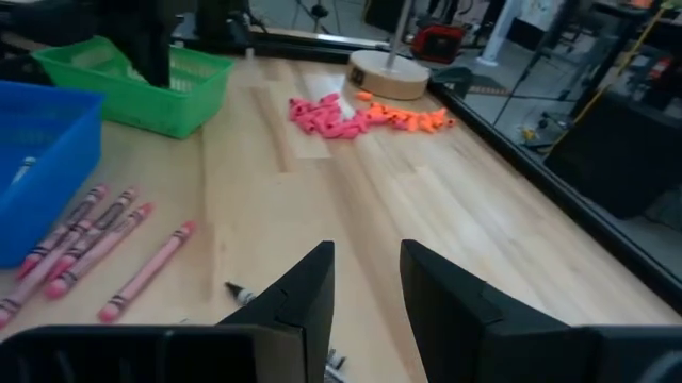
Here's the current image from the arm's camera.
Input: What's the forward offset of the pink crayon located at (x=117, y=304) from the fingertips along the tool axis, in millimetres?
Output: Estimated 72mm.
Input: need to line the fingers up with the pink crayon located at (x=117, y=304), which way, left or right?
Output: Should be left.
Input: By how much should the gripper move forward to bring its tips level with the blue basket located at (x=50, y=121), in millimetres?
Output: Roughly 192mm.
Input: To point the jaws dead-on at the blue basket, how much should they move horizontally and vertically in the gripper frame, in millimetres?
Output: Roughly 252mm to the left and 11mm up.
Input: What's the horizontal offset of the pinkish-red crayon located at (x=110, y=216) from the tool tip in this view, in millimetres?
Output: Just about 180mm to the left.
Input: Which vertical adjustment, up or down in the camera picture, aims the jaws straight at the pink crayon located at (x=117, y=304)?
Output: It's down.
